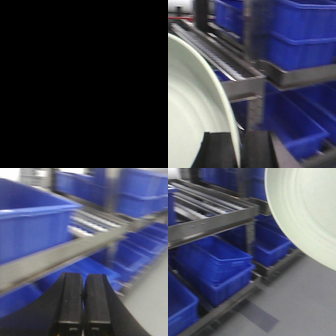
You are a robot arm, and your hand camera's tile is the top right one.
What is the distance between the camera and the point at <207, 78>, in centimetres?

Estimated at 14.6cm.

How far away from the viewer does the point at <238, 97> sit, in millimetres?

Looks like 1150mm.

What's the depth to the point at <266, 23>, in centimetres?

I'd estimate 117.7cm.

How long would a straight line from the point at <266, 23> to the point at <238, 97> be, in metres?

~0.359m

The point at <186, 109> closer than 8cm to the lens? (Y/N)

N

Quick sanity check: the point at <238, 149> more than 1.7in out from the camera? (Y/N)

Y

